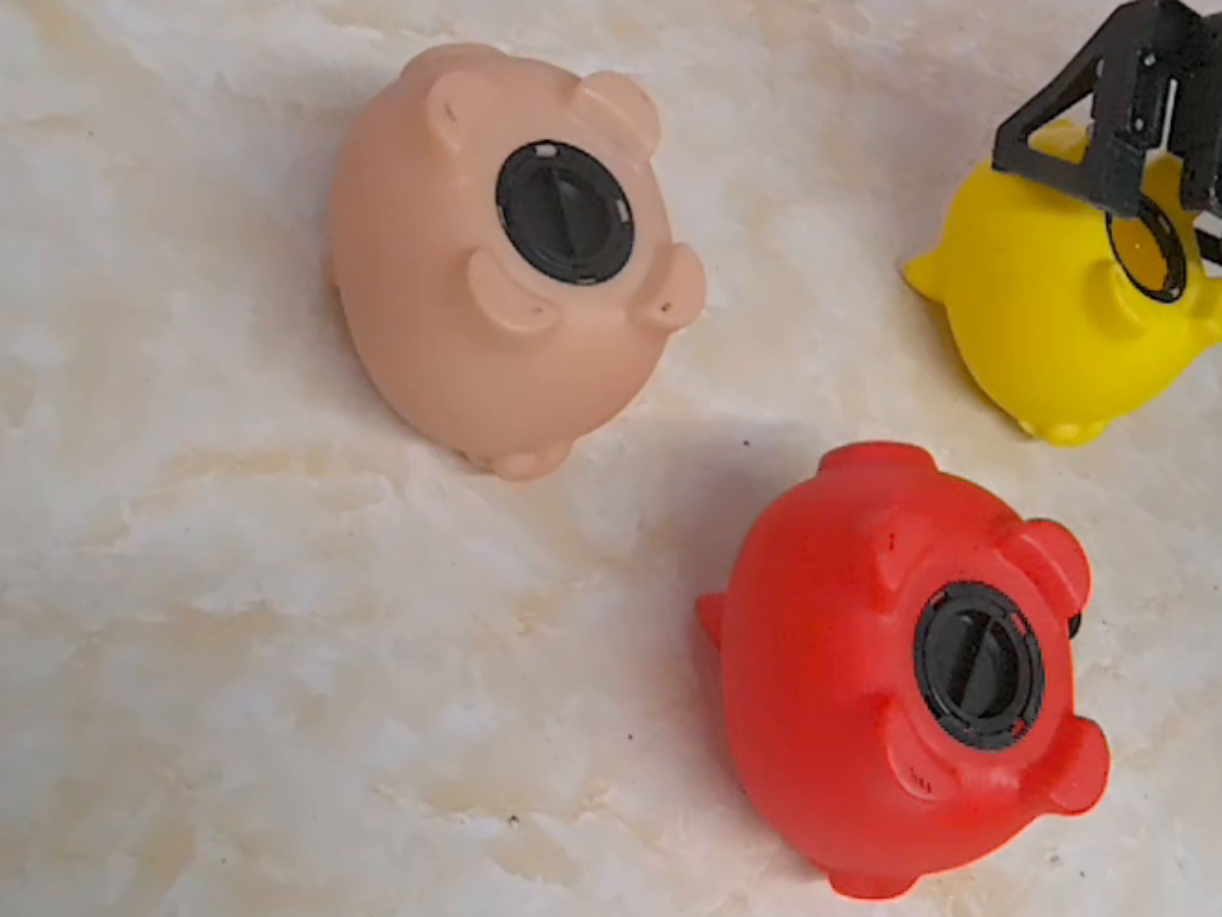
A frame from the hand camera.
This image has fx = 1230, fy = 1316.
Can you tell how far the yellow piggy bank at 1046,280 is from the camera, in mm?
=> 470 mm from the camera.
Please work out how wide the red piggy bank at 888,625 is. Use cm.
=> Close to 11.3 cm.
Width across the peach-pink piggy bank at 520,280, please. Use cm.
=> 11.5 cm wide.
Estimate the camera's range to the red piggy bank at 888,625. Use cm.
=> About 32.7 cm from the camera.
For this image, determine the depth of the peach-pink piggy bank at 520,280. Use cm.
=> Depth: 33.8 cm.
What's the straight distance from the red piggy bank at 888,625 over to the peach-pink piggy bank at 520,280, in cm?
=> I get 13.2 cm.
